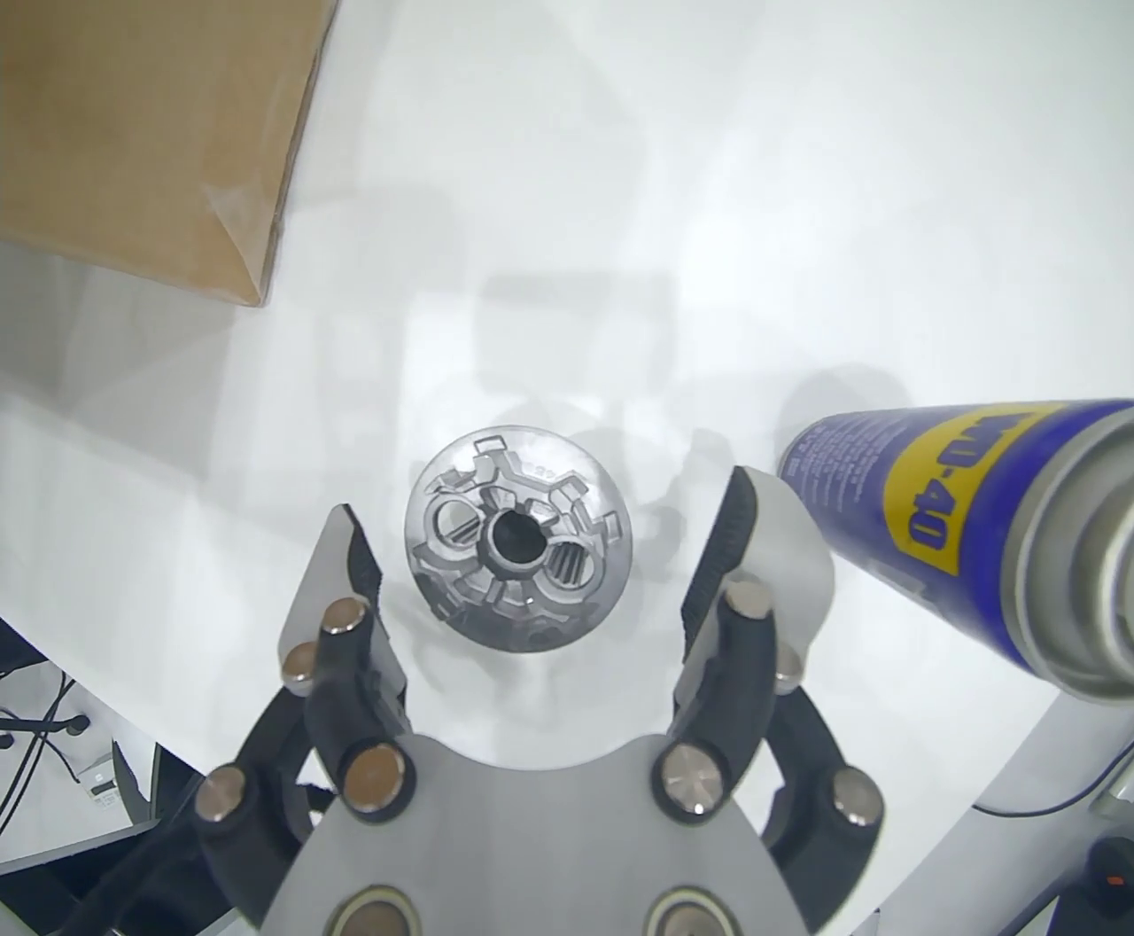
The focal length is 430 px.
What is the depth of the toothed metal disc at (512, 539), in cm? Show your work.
True size ≈ 5.9 cm
Edge pixels: (406, 550), (630, 527)
Size in pixels = √((630 − 406)² + (550 − 527)²) = 225 px
Distance = focal length × true size / size in pixels = 430 × 5.9 / 225 = 11.3 cm
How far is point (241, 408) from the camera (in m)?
0.180
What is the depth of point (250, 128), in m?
0.136
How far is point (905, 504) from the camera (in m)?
0.082
